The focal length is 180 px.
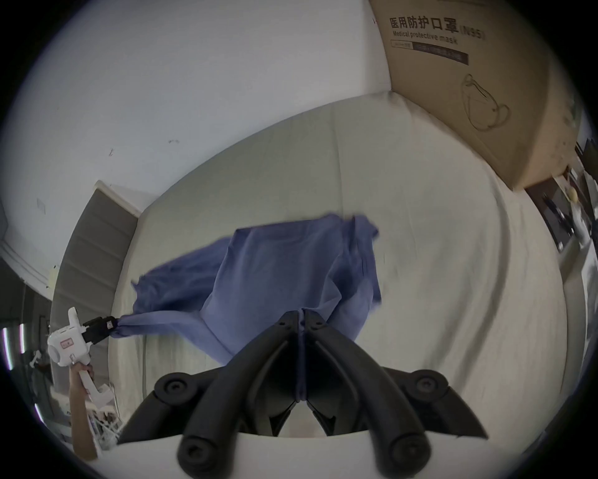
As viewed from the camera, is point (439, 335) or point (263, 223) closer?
point (439, 335)

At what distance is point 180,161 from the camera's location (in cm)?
65.7

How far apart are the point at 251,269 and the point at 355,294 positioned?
15.9 cm

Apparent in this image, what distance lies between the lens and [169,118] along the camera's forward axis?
1.566ft

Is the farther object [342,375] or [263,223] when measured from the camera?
[263,223]

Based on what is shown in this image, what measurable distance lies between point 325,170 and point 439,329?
1.121ft

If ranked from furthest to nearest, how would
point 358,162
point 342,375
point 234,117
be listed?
point 234,117
point 358,162
point 342,375

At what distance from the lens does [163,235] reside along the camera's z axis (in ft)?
1.652

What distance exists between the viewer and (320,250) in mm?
244

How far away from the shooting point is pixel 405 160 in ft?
0.958

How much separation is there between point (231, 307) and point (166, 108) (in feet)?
2.522

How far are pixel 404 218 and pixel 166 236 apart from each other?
2.151 ft

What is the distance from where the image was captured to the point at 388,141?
335 mm

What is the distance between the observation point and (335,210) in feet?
0.960

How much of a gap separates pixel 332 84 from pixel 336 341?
758mm

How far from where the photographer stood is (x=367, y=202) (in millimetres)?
278

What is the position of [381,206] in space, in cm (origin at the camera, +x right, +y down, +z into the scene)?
(13.3, -5.4, 26.4)

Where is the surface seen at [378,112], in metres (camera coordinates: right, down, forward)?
(0.242, -0.386, 0.413)

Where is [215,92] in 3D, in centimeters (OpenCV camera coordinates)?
(-30.2, -53.7, 45.4)

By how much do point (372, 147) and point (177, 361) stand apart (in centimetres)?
62.9

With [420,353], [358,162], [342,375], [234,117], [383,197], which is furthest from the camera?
[234,117]

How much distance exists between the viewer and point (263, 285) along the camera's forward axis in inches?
9.74
